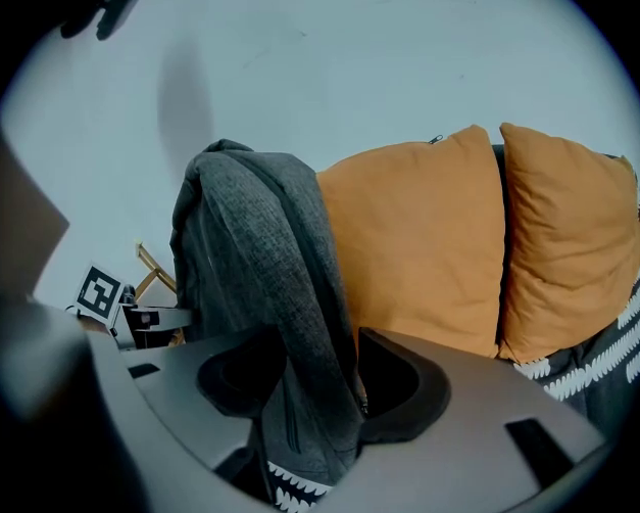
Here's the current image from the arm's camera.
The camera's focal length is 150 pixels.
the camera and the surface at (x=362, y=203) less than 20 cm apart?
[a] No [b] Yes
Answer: b
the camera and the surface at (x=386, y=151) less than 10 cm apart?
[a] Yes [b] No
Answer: b
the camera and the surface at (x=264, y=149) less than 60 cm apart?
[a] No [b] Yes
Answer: b
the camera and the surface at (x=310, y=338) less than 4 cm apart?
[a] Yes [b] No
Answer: b
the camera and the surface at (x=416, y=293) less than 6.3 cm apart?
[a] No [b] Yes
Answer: a
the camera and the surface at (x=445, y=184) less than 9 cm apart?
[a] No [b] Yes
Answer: a
